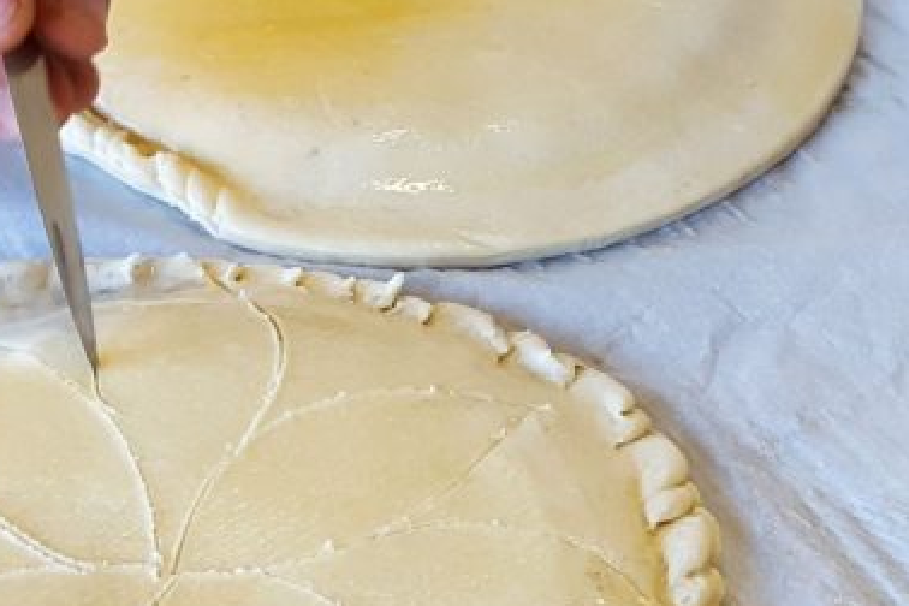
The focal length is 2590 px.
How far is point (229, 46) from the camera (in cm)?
78.4
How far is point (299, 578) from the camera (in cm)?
63.5
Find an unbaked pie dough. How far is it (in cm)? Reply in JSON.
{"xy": [460, 25], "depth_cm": 79.2}
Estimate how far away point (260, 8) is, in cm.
79.7
